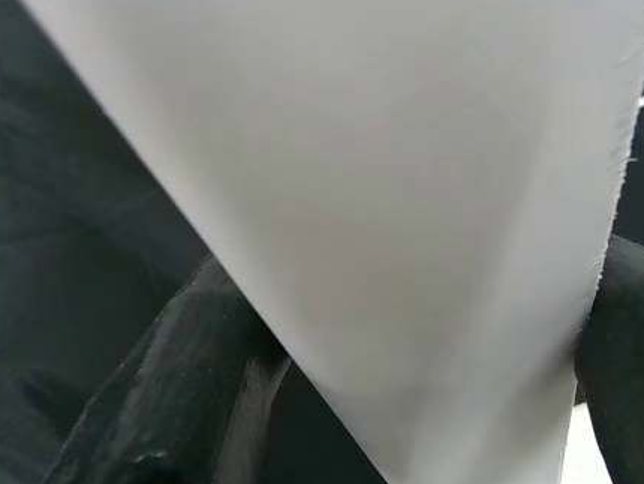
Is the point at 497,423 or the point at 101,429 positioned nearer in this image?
the point at 101,429

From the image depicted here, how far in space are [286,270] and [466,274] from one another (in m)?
0.02

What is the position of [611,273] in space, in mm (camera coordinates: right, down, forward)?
(35, 4, 71)

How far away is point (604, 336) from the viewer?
0.07m

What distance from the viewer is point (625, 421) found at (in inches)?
2.57

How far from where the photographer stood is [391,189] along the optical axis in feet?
0.18

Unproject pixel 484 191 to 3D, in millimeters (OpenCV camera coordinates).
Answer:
(15, -5, 55)

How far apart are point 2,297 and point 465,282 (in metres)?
0.29

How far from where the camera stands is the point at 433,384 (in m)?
0.07

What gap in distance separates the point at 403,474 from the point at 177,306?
0.152 feet

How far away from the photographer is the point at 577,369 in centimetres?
7.8

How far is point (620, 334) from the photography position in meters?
0.07

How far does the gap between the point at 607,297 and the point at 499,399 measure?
0.02 m

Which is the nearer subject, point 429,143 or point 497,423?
point 429,143

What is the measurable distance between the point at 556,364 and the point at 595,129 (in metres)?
0.04

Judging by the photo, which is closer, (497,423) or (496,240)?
(496,240)

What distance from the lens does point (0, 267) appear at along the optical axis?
30.9 centimetres

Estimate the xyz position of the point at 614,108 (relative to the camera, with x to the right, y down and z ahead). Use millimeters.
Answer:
(27, -12, 53)

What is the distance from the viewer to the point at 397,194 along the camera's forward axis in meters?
0.06

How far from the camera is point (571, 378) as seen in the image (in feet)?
0.27

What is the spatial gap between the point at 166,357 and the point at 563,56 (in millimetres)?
48
